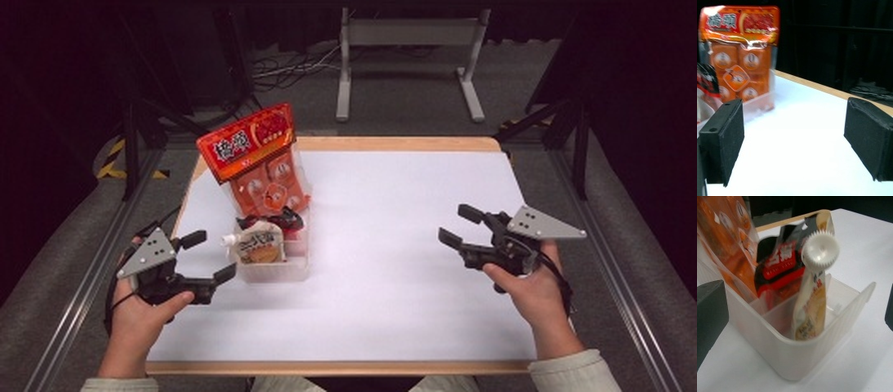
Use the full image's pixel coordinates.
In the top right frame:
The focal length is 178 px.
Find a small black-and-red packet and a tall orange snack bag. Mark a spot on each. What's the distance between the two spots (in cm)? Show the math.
Small black-and-red packet: pixel (704, 80), depth ≈ 34.0 cm
Tall orange snack bag: pixel (740, 52), depth ≈ 41.2 cm
Offset in the image plane ≈ 9.0 cm
Depth offset = 41.2 − 34.0 = 7.2 cm
Total distance = √(offset in the image plane² + depth offset²) = √(9.0² + 7.2²) = 11.5 cm
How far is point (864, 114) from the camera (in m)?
0.081
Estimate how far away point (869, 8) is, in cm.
180.8
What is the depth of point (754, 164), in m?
0.295
